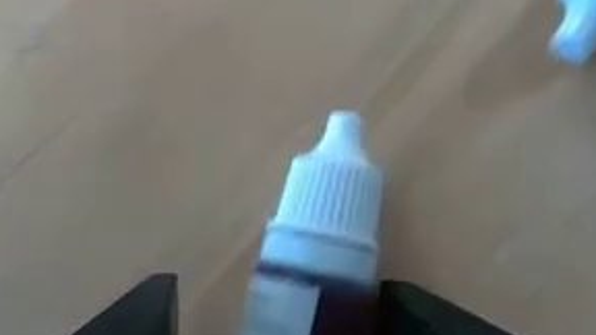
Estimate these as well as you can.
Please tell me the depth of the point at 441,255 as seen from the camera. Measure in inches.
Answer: Approx. 4.0 inches.
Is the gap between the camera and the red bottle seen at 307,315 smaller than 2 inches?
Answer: Nope.
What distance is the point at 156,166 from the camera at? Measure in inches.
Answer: Approx. 4.1 inches.
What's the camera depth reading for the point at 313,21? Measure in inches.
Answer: Approx. 4.3 inches.
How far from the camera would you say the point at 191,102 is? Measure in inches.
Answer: Approx. 4.2 inches.
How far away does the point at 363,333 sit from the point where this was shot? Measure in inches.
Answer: Approx. 3.7 inches.
